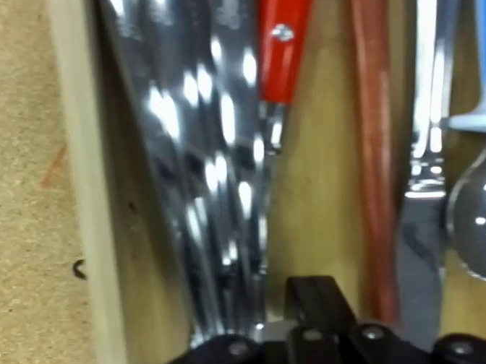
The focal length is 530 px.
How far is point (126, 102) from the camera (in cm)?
15.3
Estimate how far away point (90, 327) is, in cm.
29.5
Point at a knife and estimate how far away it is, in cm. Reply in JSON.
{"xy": [419, 234], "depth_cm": 16.0}
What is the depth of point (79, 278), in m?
0.289
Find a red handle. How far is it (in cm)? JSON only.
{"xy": [285, 52], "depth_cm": 14.6}
